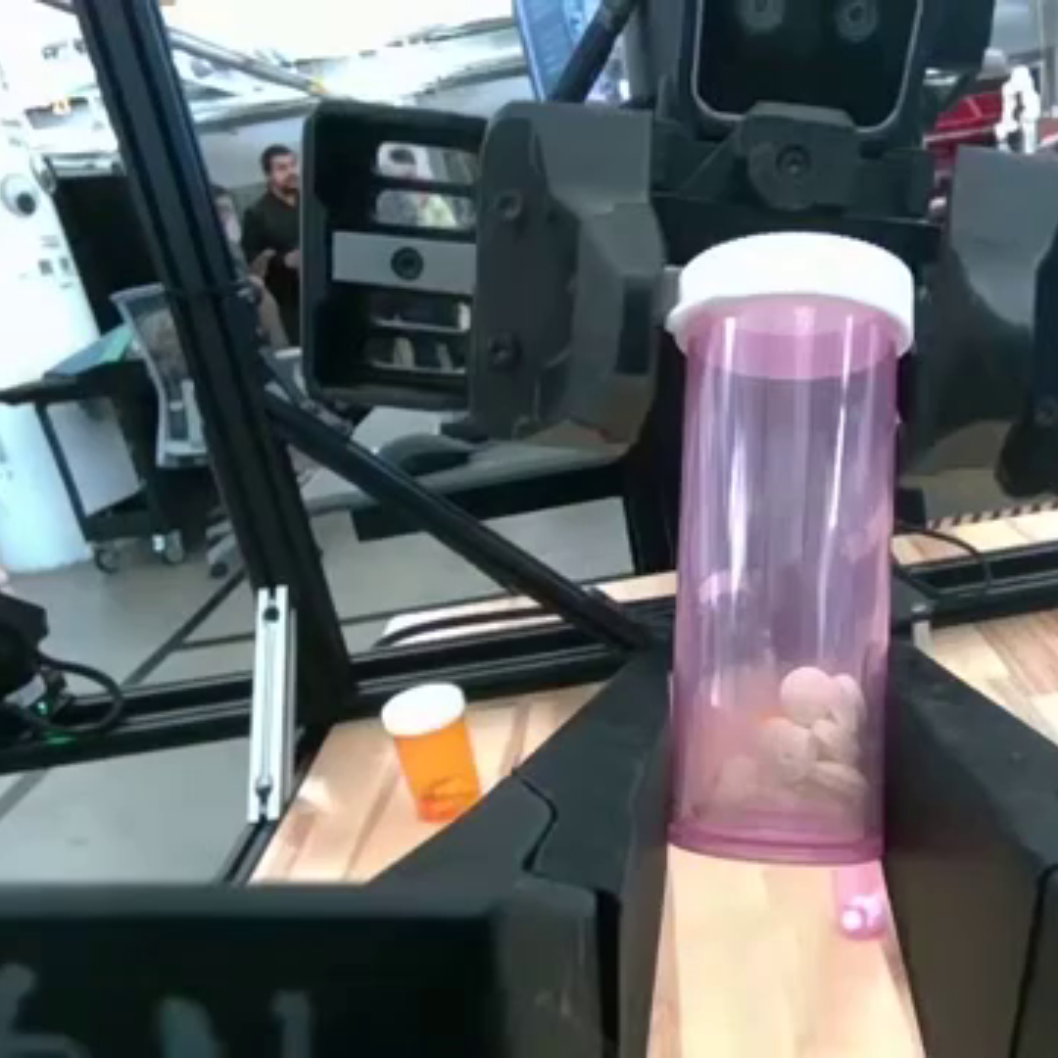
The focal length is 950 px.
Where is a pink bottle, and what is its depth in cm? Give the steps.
Pixel: (792, 318)
Endpoints: (757, 860), (795, 232)
Span in pixels = √((795 − 757)² + (860 − 232)²) = 629 px
True span ≈ 6.9 cm
Distance = focal length × true span / span in pixels = 950 × 6.9 / 629 = 10.4 cm
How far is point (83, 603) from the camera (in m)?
3.475
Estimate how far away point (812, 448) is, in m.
0.107
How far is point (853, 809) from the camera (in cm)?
10.0
